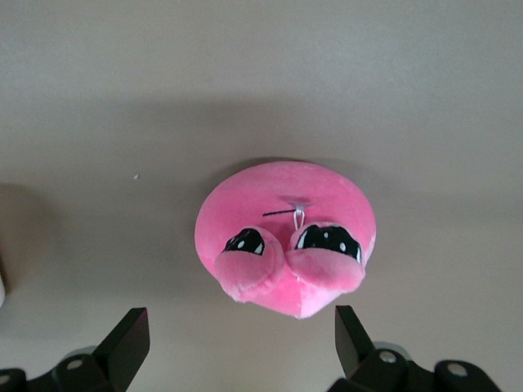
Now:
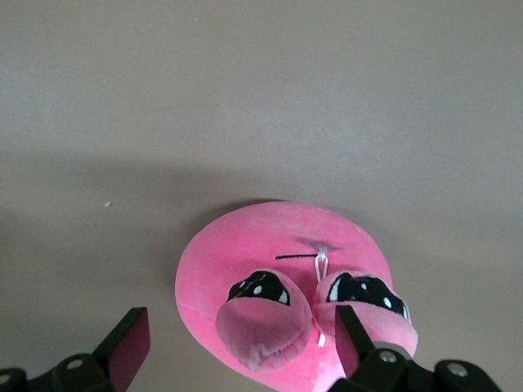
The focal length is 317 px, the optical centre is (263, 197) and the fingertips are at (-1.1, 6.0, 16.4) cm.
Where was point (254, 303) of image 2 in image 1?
[235, 255]
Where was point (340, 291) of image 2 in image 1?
[305, 240]
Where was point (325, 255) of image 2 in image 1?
[302, 210]
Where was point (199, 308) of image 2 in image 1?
[211, 256]
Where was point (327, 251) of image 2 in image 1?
[304, 207]
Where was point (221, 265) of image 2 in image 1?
[222, 223]
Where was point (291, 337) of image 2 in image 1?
[260, 278]
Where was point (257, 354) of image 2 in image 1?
[237, 290]
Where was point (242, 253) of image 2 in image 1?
[237, 213]
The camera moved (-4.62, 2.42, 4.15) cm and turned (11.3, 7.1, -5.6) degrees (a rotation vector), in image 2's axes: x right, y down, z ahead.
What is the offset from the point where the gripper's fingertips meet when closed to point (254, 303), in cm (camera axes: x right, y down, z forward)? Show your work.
Match in image 1: (235, 255)
Lens distortion: small
Corrected for the turn = (235, 255) rotated by (-11.3, -7.1, 5.6) degrees = (183, 320)
Shift in x = 183 - 254 = -71 px
Pixels from centre = 183 - 263 = -80 px
Depth = (focal length * move right - pixels from centre * move ahead) / shift = (317 * (-4.62) - (-80) * 4.15) / (-71) = (-1464.54 - (-332)) / (-71) = -1132.54 / (-71) = 16.0 cm
Right of the camera = (x - centre x) * depth / focal length = (254 - 263) * 16.0 / 317 = -0.5 cm
Down from the camera = (y - centre y) * depth / focal length = (303 - 197) * 16.0 / 317 = 5.4 cm
From the fingertips = (right, down, depth) - fingertips = (-0.5, 5.4, 16.0) - (-1.1, 6.0, 16.4) = (0.6, -0.6, -0.4) cm
Would closing now pinch that exact spot? yes
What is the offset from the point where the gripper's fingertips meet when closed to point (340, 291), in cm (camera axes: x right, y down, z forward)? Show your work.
Match in image 1: (305, 240)
Lens distortion: small
Corrected for the turn = (305, 240) rotated by (-11.3, -7.1, 5.6) degrees = (259, 308)
Shift in x = 259 - 340 = -81 px
Pixels from centre = 259 - 263 = -4 px
Depth = (focal length * move right - pixels from centre * move ahead) / shift = (317 * (-4.62) - (-4) * 4.15) / (-81) = (-1464.54 - (-16.6)) / (-81) = -1447.94 / (-81) = 17.9 cm
Right of the camera = (x - centre x) * depth / focal length = (340 - 263) * 17.9 / 317 = 4.3 cm
Down from the camera = (y - centre y) * depth / focal length = (291 - 197) * 17.9 / 317 = 5.3 cm
From the fingertips = (right, down, depth) - fingertips = (4.3, 5.3, 17.9) - (-1.1, 6.0, 16.4) = (5.4, -0.7, 1.5) cm
Would closing now pinch that exact spot? no
